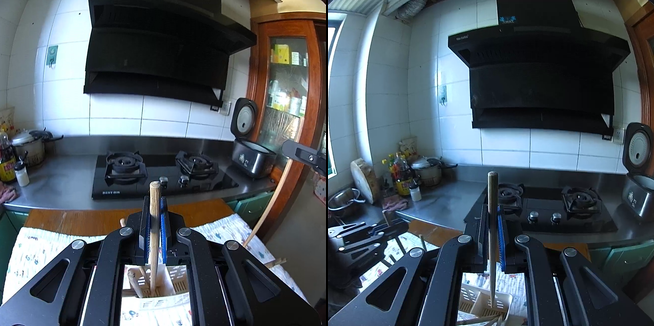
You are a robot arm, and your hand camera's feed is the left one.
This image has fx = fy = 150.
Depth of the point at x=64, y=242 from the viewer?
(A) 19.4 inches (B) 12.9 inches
B
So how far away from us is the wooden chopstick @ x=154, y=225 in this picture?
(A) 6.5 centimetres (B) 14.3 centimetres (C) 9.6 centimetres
C
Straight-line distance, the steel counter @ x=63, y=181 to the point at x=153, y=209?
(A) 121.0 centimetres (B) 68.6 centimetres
B
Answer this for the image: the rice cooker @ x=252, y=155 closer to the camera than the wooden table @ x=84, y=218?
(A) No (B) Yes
A
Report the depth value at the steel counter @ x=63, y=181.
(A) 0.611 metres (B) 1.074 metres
A
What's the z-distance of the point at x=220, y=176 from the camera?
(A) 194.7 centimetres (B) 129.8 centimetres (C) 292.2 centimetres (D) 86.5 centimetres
D
